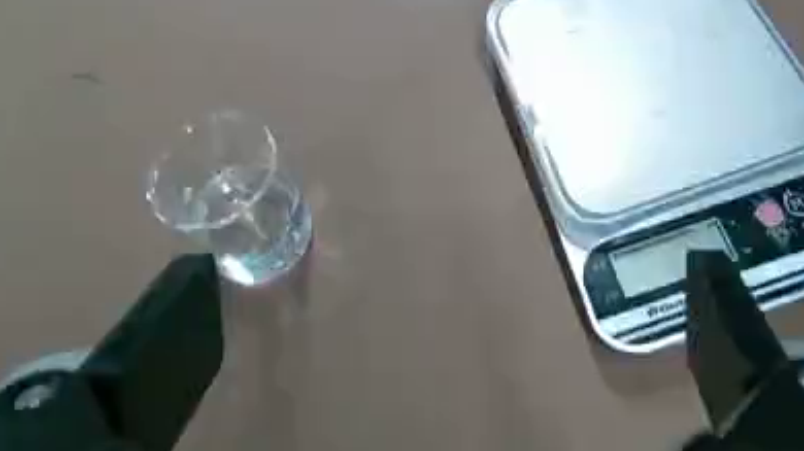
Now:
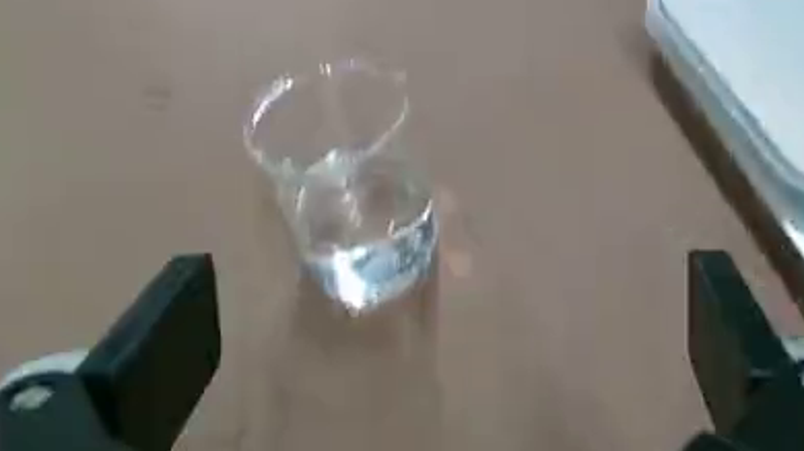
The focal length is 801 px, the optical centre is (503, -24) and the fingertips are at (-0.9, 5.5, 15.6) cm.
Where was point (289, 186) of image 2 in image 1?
[190, 210]
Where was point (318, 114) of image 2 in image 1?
[206, 148]
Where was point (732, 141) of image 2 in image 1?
[535, 161]
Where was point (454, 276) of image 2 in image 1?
[324, 261]
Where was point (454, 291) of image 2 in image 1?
[323, 275]
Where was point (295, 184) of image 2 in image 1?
[196, 203]
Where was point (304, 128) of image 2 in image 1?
[196, 160]
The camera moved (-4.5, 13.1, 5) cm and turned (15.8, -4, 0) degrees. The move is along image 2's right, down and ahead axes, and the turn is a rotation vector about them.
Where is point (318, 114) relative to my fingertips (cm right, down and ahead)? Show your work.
In image 1: (206, 148)
Lens distortion: small
Corrected for the turn = (206, 148) rotated by (-15.8, 4, 0) degrees = (241, 393)
Parallax in y = 393 − 114 = 279 px
Pixels from centre = 393 − (-24) = 417 px
Depth = (focal length × move down − pixels from centre × move ahead) ÷ parallax = (801 × 13.1 − 417 × 5) ÷ 279 = (10493.1 − 2085) ÷ 279 = 8408.1 ÷ 279 = 30.1 cm
Right of the camera = (x − centre x) × depth ÷ focal length = (318 − 503) × 30.1 ÷ 801 = -7.0 cm
Down from the camera = (y − centre y) × depth ÷ focal length = (114 − (-24)) × 30.1 ÷ 801 = 5.2 cm
Offset = (right, down, depth) − fingertips = (-7.0, 5.2, 30.1) − (-0.9, 5.5, 15.6) = (-6.1, -0.3, 14.5) cm
If I closed now, would that point be between the fingertips? no
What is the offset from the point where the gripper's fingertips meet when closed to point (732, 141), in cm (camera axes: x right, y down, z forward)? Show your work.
In image 1: (535, 161)
Lens distortion: small
Corrected for the turn = (535, 161) rotated by (-15.8, 4, 0) degrees = (598, 418)
Parallax in y = 418 − 141 = 277 px
Pixels from centre = 418 − (-24) = 442 px
Depth = (focal length × move down − pixels from centre × move ahead) ÷ parallax = (801 × 13.1 − 442 × 5) ÷ 277 = (10493.1 − 2210) ÷ 277 = 8283.1 ÷ 277 = 29.9 cm
Right of the camera = (x − centre x) × depth ÷ focal length = (732 − 503) × 29.9 ÷ 801 = 8.5 cm
Down from the camera = (y − centre y) × depth ÷ focal length = (141 − (-24)) × 29.9 ÷ 801 = 6.2 cm
Offset = (right, down, depth) − fingertips = (8.5, 6.2, 29.9) − (-0.9, 5.5, 15.6) = (9.4, 0.7, 14.3) cm
If I closed now, would that point be between the fingertips? no
